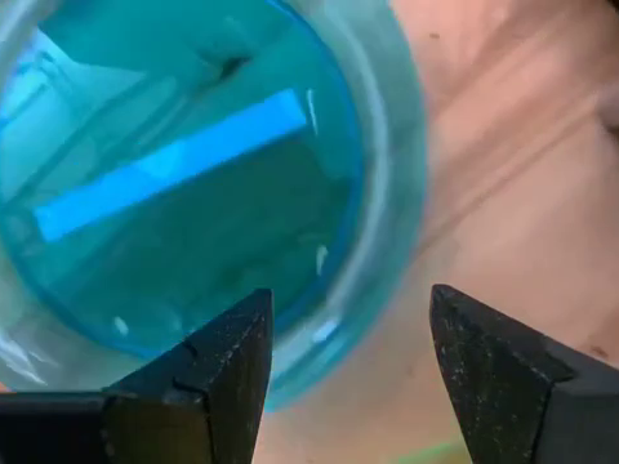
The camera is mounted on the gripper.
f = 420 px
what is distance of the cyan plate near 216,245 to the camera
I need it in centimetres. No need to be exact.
Approximately 13 centimetres.
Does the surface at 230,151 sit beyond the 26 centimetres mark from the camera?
Nope.
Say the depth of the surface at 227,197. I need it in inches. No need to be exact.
Approximately 5 inches.
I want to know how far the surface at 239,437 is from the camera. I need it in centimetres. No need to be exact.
Approximately 7 centimetres.
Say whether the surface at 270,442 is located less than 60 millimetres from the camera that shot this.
Nope.
